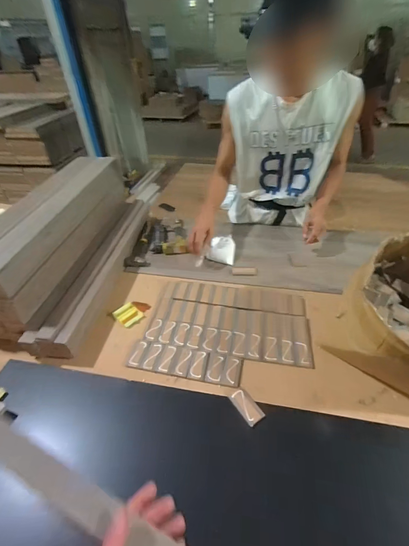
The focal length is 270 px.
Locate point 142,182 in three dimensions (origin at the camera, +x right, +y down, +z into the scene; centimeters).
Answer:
(-62.1, -91.4, 276.2)

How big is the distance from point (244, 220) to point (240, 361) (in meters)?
0.657

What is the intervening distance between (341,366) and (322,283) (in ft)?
0.973

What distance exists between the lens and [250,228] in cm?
113.9

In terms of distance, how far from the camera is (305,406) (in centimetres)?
61.7

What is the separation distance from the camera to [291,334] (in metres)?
0.739

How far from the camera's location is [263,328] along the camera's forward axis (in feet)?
2.492

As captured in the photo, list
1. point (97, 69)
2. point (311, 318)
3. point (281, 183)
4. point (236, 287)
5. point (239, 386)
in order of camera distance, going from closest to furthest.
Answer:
point (239, 386) < point (311, 318) < point (236, 287) < point (281, 183) < point (97, 69)

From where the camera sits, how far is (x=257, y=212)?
1109 millimetres

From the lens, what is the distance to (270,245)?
1.030 metres

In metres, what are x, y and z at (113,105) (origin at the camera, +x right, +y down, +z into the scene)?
(-0.725, -1.328, 2.178)

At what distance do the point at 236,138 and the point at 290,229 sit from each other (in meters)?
0.402

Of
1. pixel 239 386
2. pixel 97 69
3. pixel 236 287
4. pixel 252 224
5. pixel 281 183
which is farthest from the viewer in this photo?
pixel 97 69

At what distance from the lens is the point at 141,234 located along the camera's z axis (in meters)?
1.116

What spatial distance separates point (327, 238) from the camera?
110.5cm

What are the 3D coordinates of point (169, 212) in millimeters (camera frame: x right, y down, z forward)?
(-276, -481, 2191)

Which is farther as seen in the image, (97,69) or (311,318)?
(97,69)

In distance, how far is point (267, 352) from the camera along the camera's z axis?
2.304 ft

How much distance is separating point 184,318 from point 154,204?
1654 millimetres

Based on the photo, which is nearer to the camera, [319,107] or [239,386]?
[239,386]

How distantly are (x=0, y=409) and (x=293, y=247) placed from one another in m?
0.957

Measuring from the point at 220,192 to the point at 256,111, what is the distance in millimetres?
280

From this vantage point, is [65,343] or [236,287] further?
[236,287]
